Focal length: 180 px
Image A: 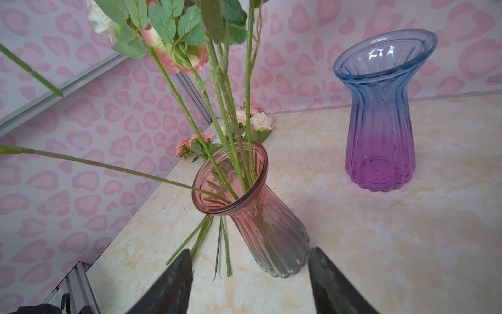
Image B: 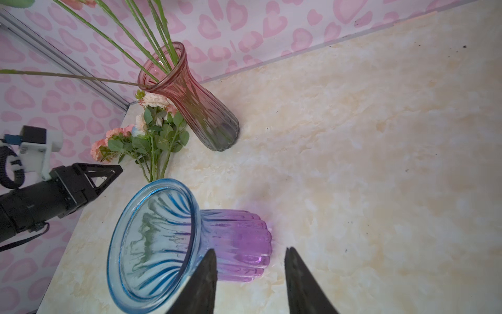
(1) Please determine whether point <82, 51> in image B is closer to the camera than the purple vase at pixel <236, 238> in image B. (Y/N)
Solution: N
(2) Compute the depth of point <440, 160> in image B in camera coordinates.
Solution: about 26.7 centimeters
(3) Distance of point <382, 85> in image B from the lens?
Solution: about 35.0 centimeters
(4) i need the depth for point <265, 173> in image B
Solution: about 37.5 centimeters
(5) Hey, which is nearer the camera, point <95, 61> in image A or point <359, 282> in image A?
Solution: point <359, 282> in image A
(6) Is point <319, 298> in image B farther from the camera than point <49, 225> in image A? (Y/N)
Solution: N
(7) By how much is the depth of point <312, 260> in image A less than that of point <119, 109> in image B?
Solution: 71.4 centimeters
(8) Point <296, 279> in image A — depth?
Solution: about 28.9 centimeters
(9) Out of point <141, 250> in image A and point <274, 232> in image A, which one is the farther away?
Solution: point <141, 250> in image A
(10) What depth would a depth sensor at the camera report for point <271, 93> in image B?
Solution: about 46.0 centimeters
